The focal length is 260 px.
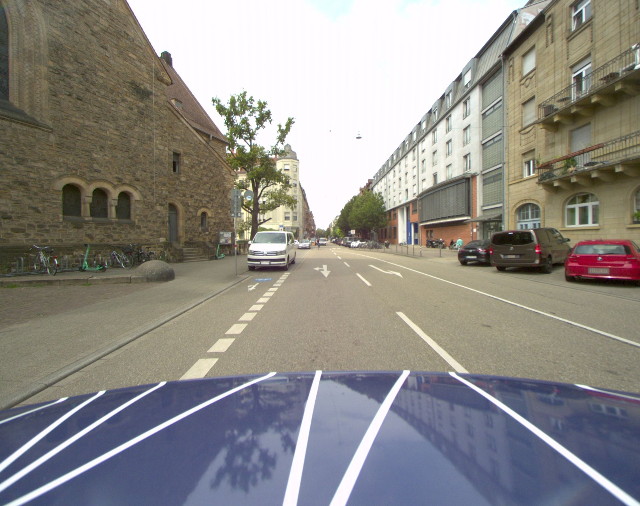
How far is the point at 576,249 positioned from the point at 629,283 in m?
1.50

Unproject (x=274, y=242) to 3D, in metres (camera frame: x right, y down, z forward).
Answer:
(-2.45, -0.60, 13.92)

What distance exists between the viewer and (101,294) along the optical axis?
756 centimetres

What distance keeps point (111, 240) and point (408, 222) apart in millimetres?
41593

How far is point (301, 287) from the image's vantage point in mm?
9047

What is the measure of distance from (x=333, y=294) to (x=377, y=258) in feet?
47.4

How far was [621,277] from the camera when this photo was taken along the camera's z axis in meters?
7.62

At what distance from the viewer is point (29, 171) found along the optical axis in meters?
9.86

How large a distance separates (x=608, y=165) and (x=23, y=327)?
20578 mm

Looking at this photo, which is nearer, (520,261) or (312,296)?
(312,296)

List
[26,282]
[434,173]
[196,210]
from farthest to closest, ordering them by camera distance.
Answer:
1. [434,173]
2. [196,210]
3. [26,282]

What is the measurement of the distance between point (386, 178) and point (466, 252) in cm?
4632

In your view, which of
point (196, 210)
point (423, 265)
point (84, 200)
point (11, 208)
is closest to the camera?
point (11, 208)

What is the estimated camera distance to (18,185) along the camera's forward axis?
9618 millimetres

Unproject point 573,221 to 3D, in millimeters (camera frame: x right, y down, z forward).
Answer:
(14874, -1879, 15141)

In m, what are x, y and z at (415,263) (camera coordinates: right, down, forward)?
(6.56, 0.67, 17.72)

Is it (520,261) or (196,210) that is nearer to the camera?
(520,261)

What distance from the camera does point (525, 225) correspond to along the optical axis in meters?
18.8

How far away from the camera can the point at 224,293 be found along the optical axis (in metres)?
8.15

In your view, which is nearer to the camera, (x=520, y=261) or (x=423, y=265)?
(x=520, y=261)

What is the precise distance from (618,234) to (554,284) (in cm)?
693

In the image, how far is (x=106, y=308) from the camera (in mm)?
6242

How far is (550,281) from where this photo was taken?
971cm
